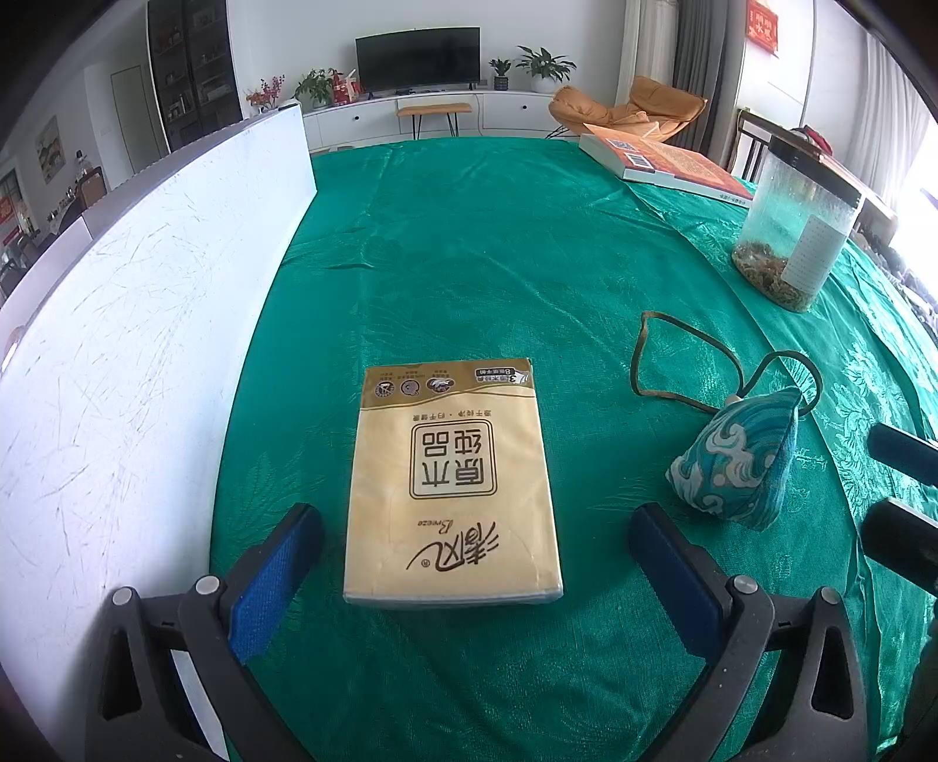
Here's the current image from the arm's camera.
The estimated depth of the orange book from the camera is 0.312 m.
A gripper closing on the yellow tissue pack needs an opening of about 0.052 m.
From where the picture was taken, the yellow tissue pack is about 0.091 m away.
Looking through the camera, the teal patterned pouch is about 0.086 m away.
